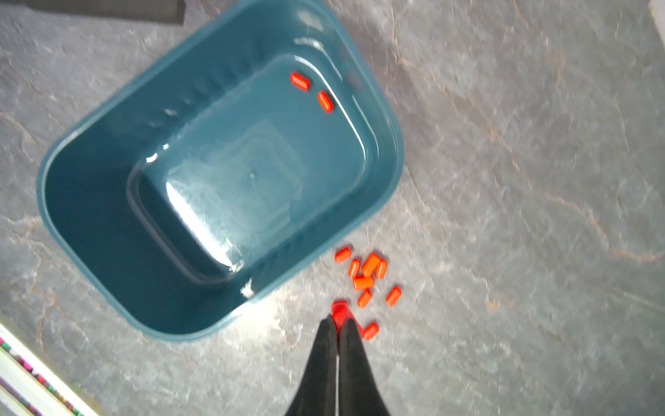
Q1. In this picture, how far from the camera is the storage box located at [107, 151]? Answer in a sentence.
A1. The range from the camera to the storage box located at [107, 151] is 18.2cm.

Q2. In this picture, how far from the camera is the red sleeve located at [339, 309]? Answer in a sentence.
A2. The range from the camera to the red sleeve located at [339, 309] is 24.6cm.

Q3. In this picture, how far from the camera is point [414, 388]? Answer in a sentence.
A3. The range from the camera to point [414, 388] is 27.6cm.

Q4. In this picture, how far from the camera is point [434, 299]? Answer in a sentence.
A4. The range from the camera to point [434, 299] is 26.4cm.

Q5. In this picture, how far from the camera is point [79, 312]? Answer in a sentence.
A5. The range from the camera to point [79, 312] is 23.5cm.

